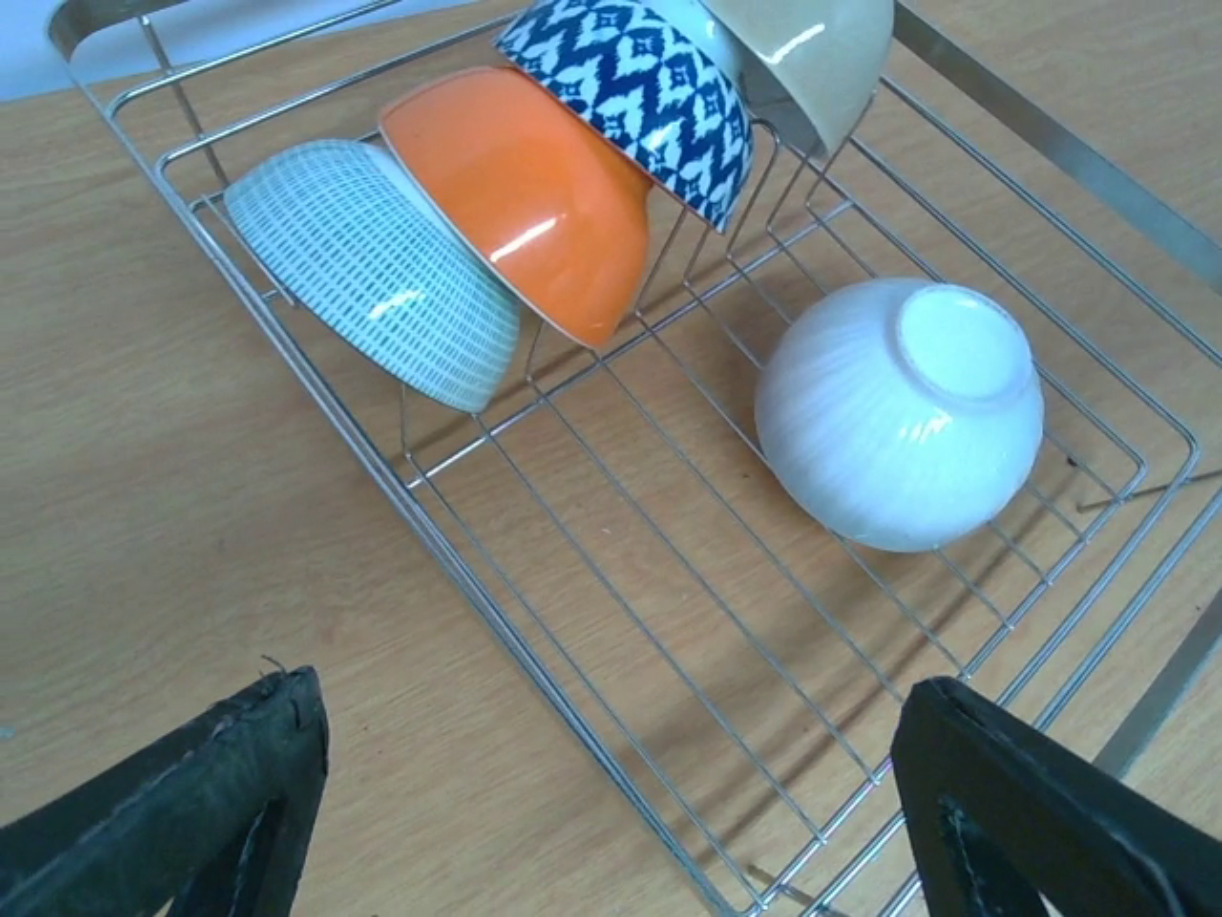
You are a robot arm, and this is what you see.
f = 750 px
The physical width of the patterned bowl at (333,218) comes out to 5 cm.
Along the camera's viewing axis, the orange bowl at (541,195) is 23 cm out.
The estimate for the length of the orange bowl at (541,195) is 10 cm.
Taking its longest dimension, the patterned bowl at (333,218) measures about 10 cm.
